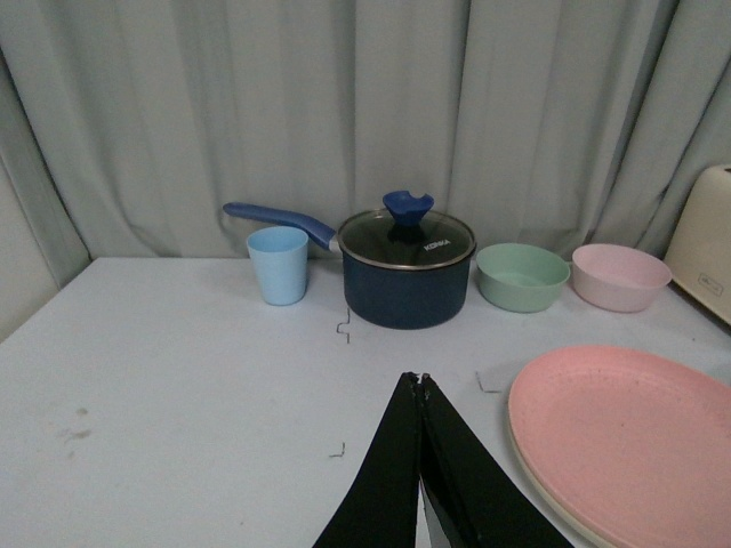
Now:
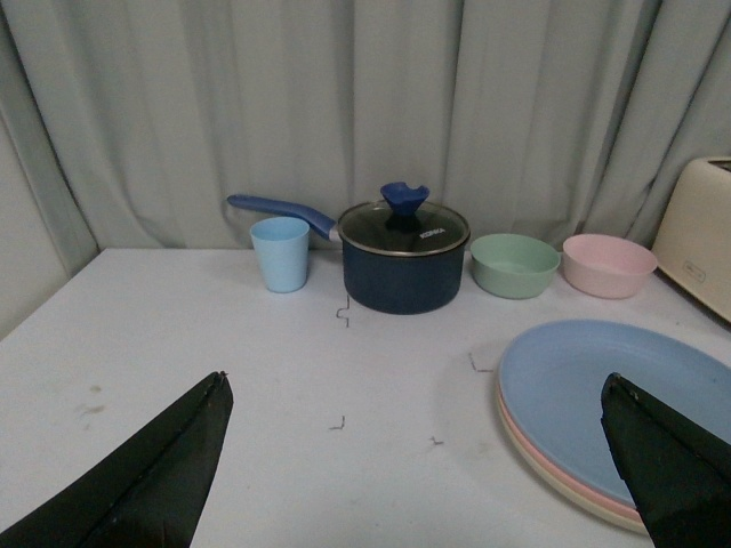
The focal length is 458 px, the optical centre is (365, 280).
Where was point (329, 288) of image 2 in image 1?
[329, 300]
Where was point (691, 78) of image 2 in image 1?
[708, 82]
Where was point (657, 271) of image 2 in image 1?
[671, 284]
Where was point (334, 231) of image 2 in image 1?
[333, 241]
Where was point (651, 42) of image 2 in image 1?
[667, 45]
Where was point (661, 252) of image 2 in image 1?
[675, 264]
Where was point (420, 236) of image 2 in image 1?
[424, 248]
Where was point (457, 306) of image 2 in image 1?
[462, 320]
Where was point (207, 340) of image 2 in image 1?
[201, 357]
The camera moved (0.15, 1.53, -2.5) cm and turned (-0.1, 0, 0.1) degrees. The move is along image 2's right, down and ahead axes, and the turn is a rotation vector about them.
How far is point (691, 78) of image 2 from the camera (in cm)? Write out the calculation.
In image 1: (708, 82)
Lens distortion: small
Corrected for the turn = (708, 82) rotated by (0.1, 0, -0.1) degrees = (708, 80)
Parallax in x = 708 - 691 = 17 px
Pixels from centre = 708 - 365 = 343 px
Depth = (focal length × move right - pixels from centre × move ahead) / parallax = (458 × 0.15 - 343 × (-2.5)) / 17 = (68.7 - (-857.5)) / 17 = 926.2 / 17 = 54.5 cm
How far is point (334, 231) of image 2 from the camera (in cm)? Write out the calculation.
In image 1: (333, 241)
Lens distortion: small
Corrected for the turn = (333, 241) rotated by (0.1, 0, -0.1) degrees = (333, 240)
Parallax in y = 240 - 231 = 9 px, too small to triangulate
Depth ≈ 60.9 cm
